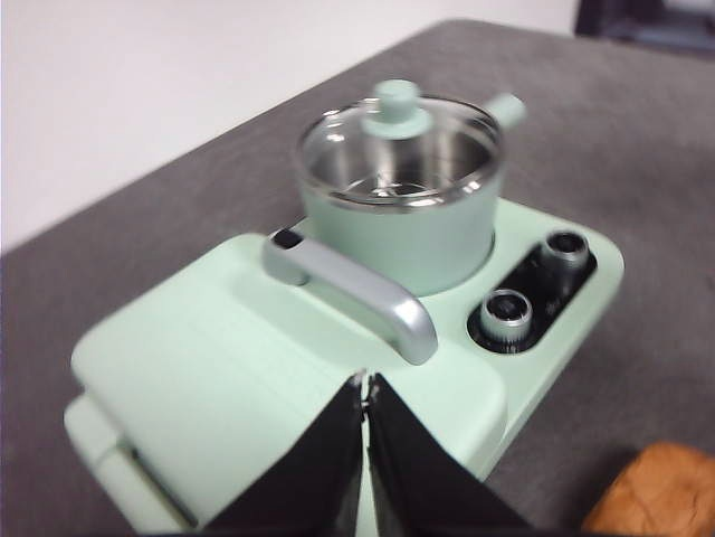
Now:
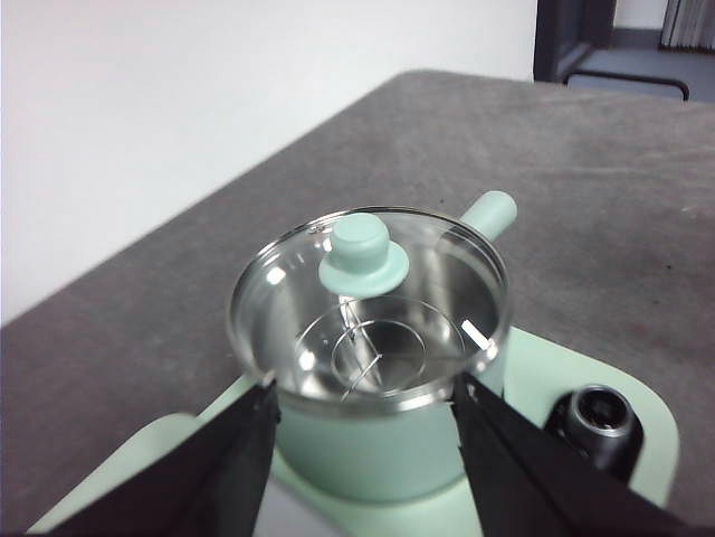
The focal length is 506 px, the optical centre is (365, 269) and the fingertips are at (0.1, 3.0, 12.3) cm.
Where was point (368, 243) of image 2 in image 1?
[402, 98]
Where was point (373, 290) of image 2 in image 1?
[402, 134]
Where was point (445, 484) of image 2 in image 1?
[446, 287]
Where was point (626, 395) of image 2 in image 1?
[586, 236]
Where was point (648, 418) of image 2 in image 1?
[602, 255]
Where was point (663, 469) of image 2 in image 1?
[608, 284]
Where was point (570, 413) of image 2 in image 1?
[542, 249]
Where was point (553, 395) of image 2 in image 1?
[532, 241]
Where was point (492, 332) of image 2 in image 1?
[479, 167]
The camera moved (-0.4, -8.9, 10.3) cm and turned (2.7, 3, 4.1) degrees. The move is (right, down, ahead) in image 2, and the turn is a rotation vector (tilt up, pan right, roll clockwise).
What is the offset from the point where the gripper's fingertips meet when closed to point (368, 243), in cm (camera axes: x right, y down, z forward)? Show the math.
In image 1: (402, 98)
Lens distortion: small
Without the rotation = (402, 98) rotated by (-2.7, -3, -4.1) degrees = (364, 123)
Parallax in y = 123 - 243 = -120 px
Pixels from centre = 123 - 269 = -146 px
Depth = (focal length * move down - pixels from centre * move ahead) / parallax = (506 * (-8.9) - (-146) * 10.3) / (-120) = (-4503.4 - (-1503.8)) / (-120) = -2999.6 / (-120) = 25.0 cm
Right of the camera = (x - centre x) * depth / focal length = (368 - 365) * 25.0 / 506 = 0.1 cm
Down from the camera = (y - centre y) * depth / focal length = (243 - 269) * 25.0 / 506 = -1.3 cm
From the fingertips = (right, down, depth) - fingertips = (0.1, -1.3, 25.0) - (0.1, 3.0, 12.3) = (0.0, -4.3, 12.7) cm
Between the fingers? no
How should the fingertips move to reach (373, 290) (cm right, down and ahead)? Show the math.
In image 1: (402, 134)
Lens distortion: small
Without the rotation = (402, 134) rotated by (-2.7, -3, -4.1) degrees = (366, 158)
Parallax in y = 158 - 290 = -132 px
Pixels from centre = 158 - 269 = -111 px
Depth = (focal length * move down - pixels from centre * move ahead) / parallax = (506 * (-8.9) - (-111) * 10.3) / (-132) = (-4503.4 - (-1143.3)) / (-132) = -3360.1 / (-132) = 25.5 cm
Right of the camera = (x - centre x) * depth / focal length = (373 - 365) * 25.5 / 506 = 0.4 cm
Down from the camera = (y - centre y) * depth / focal length = (290 - 269) * 25.5 / 506 = 1.1 cm
From the fingertips = (right, down, depth) - fingertips = (0.4, 1.1, 25.5) - (0.1, 3.0, 12.3) = (0.3, -1.9, 13.2) cm
Between the fingers? no
